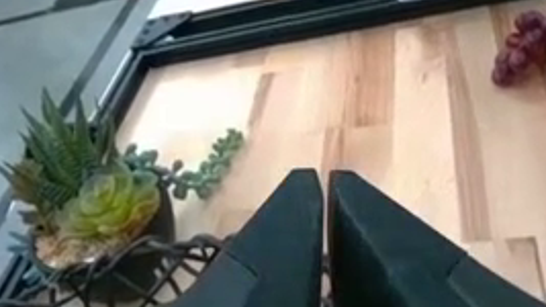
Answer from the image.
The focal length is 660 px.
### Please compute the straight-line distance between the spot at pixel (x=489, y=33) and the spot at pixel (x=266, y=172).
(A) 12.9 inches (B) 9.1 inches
(B) 9.1 inches

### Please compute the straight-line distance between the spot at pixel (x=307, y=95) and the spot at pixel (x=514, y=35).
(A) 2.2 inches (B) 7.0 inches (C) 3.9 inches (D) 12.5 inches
(B) 7.0 inches

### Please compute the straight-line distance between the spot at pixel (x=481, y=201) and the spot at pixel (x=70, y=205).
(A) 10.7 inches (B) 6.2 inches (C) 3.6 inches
(A) 10.7 inches

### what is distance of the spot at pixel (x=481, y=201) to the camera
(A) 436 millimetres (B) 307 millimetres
(A) 436 millimetres

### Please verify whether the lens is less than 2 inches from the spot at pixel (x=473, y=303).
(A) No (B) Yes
(A) No

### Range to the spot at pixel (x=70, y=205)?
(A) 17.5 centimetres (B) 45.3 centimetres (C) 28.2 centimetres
(B) 45.3 centimetres

